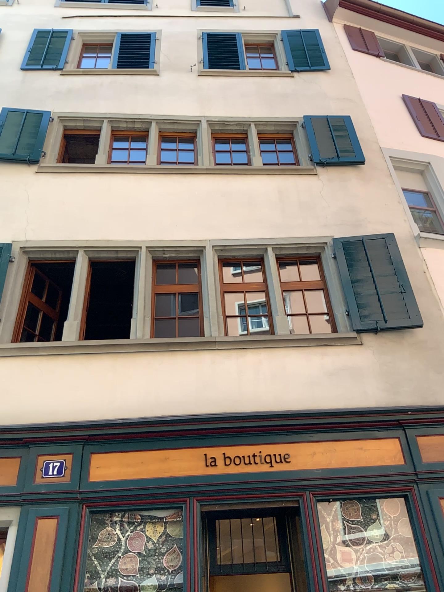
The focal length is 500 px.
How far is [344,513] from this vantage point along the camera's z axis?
4.42m

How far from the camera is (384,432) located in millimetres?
4699

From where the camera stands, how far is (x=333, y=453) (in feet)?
15.2

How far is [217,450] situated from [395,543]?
1737 millimetres

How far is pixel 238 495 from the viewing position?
4445 millimetres

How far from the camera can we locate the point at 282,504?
4.41 metres

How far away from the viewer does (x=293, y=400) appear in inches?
193

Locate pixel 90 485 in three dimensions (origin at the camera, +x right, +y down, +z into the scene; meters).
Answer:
(-1.19, 1.71, 4.44)

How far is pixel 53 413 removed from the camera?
4.76 meters

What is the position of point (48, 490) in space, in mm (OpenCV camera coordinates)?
(-1548, 1738, 4395)

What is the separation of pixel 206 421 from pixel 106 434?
0.94m

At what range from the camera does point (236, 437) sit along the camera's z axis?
470cm

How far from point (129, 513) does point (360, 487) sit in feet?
6.88

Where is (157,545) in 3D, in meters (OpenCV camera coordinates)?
(-0.57, 2.20, 4.32)

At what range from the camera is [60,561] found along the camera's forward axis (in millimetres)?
4102
